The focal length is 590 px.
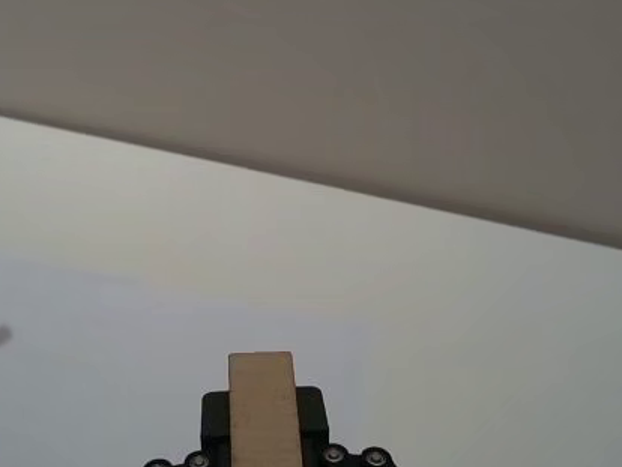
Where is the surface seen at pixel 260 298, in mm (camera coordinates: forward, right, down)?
(296, -26, 33)

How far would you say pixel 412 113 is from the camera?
36.3 cm

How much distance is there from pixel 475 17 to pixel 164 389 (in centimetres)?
25.0

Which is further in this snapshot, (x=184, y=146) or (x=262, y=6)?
(x=184, y=146)

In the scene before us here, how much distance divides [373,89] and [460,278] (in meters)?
0.124

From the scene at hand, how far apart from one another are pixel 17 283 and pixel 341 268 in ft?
0.551

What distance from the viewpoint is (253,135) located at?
1.284 ft

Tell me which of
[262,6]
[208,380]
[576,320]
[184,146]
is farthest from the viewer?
[184,146]

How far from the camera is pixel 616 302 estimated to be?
12.57 inches

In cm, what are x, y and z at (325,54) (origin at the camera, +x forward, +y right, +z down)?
(35.4, 0.8, -10.5)

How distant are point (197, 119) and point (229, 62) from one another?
0.152 ft

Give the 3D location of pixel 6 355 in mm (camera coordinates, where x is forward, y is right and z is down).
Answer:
(256, -140, 56)

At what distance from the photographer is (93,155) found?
1.207 ft

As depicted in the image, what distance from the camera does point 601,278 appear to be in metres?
0.331

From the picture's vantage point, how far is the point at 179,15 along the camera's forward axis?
14.06 inches

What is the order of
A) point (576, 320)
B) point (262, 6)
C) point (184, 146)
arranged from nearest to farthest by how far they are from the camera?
1. point (576, 320)
2. point (262, 6)
3. point (184, 146)

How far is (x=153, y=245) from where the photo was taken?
0.313 meters

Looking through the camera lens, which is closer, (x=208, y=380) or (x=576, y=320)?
(x=208, y=380)

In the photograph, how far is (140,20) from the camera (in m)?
0.363

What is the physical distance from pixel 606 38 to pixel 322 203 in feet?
0.557

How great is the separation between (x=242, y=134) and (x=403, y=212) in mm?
118

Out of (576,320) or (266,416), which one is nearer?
(266,416)

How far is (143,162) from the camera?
14.54 inches
